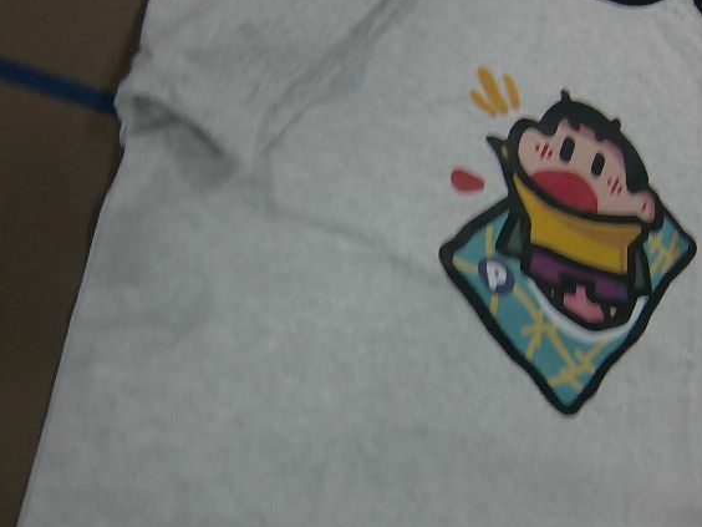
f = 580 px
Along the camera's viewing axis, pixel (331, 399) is 0.257 meters out.
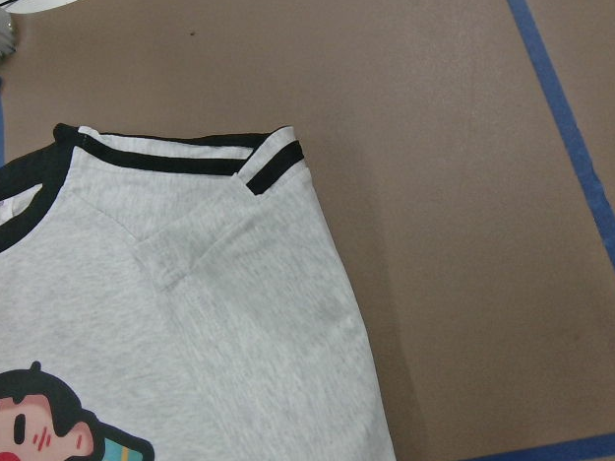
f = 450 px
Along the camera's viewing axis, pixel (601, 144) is 0.251 meters out.
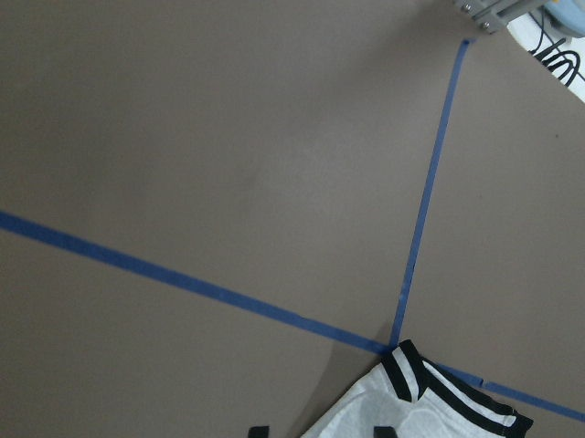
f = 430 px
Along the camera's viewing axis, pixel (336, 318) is 0.354 meters out.
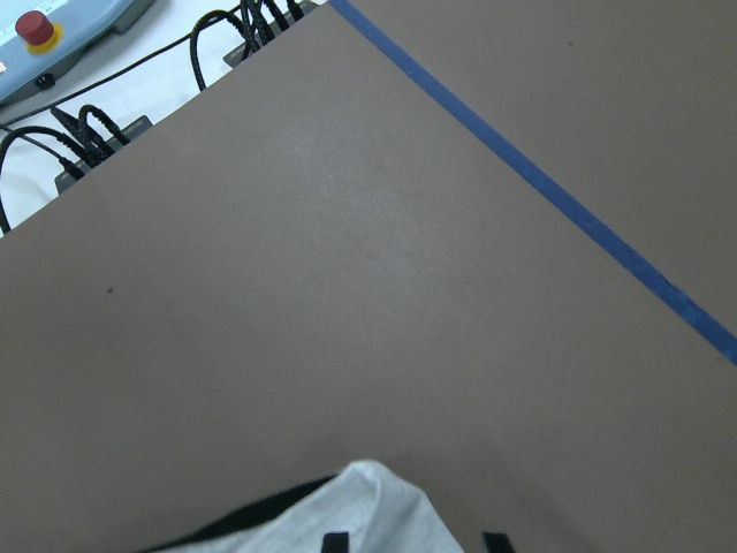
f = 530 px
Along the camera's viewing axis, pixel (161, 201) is 0.314 meters out.
